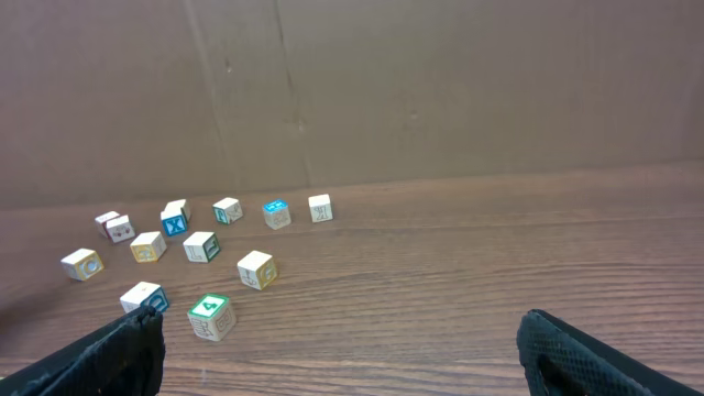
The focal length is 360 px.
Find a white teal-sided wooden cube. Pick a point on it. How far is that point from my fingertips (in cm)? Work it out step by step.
Where the fingertips would meet: pixel (347, 327), depth ≈ 9.5 cm
White teal-sided wooden cube: pixel (211, 314), depth ≈ 33.5 cm
Ahead = object depth − fingertip depth = 33.5 − 9.5 = 24.0 cm
Right of the fingertips ≈ -12.9 cm
Down from the fingertips ≈ 7.6 cm
Distance = √(ahead² + right² + down²) = √(24.0² + (-12.9)² + 7.6²) = 28.3 cm
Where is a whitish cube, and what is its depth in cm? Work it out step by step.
Pixel: (81, 263)
Edge pixels: (75, 252), (89, 277)
Size in pixels = √((89 − 75)² + (277 − 252)²) = 29 px
Physical size ≈ 3.8 cm
Distance = focal length × physical size ÷ size in pixels = 360 × 3.8 ÷ 29 = 47.2 cm
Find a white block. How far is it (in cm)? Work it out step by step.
Pixel: (257, 270)
Edge pixels: (243, 281), (272, 257)
Size in pixels = √((272 − 243)² + (281 − 257)²) = 38 px
Physical size ≈ 4.4 cm
Distance = focal length × physical size ÷ size in pixels = 360 × 4.4 ÷ 38 = 41.7 cm
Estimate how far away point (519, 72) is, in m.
0.54
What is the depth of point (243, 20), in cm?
55.0
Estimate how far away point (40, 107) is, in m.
0.66
